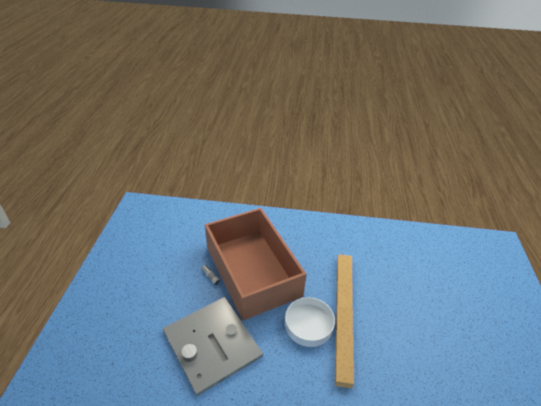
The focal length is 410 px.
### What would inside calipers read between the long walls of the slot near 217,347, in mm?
11

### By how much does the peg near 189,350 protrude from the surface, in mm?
14

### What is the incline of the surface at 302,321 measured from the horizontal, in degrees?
0

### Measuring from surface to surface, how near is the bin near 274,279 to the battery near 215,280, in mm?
8

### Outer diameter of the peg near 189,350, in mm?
26

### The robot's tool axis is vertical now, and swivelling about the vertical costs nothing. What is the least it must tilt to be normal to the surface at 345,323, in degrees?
0

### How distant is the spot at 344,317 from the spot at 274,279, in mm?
165

